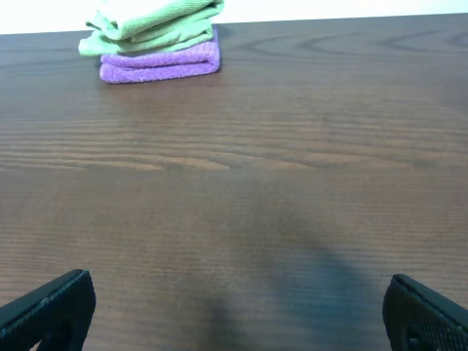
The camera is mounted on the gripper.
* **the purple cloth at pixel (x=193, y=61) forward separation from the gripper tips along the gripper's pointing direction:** 0.357 m
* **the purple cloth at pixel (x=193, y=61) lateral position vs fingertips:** left: 0.055 m
